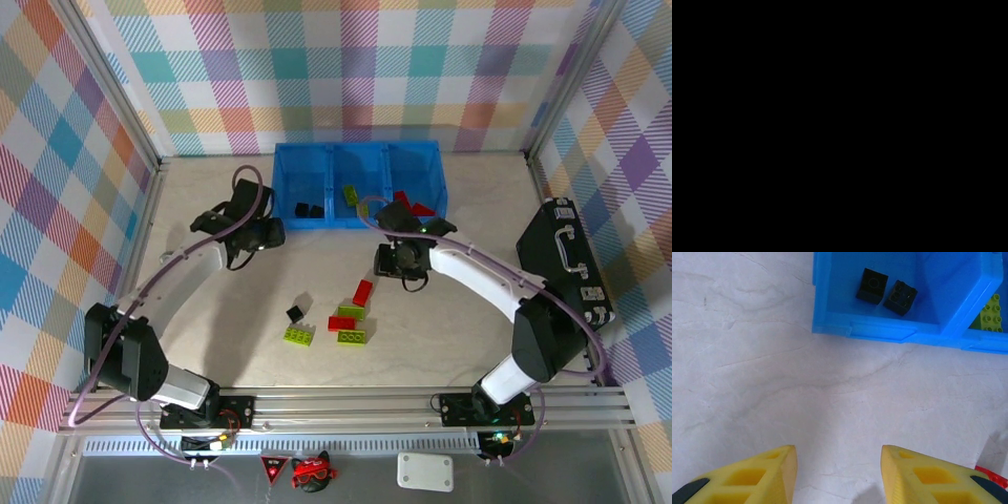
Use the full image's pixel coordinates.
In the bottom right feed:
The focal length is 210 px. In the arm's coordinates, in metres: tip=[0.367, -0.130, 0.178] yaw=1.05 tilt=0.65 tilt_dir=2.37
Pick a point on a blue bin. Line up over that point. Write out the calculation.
Blue bin: at (882, 330)
Where the gripper would land: (813, 430)
Error right in the picture ≈ 0.071 m
Error up in the picture ≈ 0.109 m
Picture right, in the arm's axes = (cos(yaw), sin(yaw)) = (cos(1.05), sin(1.05)) = (0.498, 0.867)
Picture up, in the arm's axes = (-sin(yaw), cos(yaw)) = (-0.867, 0.498)
Move = error right × picture right + error up × picture up = 0.071 × (0.498, 0.867) + 0.109 × (-0.867, 0.498) = (-0.059, 0.116) m
Goal = tip + move = (0.367, -0.130) + (-0.059, 0.116) = (0.308, -0.014) m
Length of the move = √((-0.059)² + 0.116²) = 0.130 m
Lined up to begin with (within 0.02 m)? 0.130 ≥ 0.02, so no
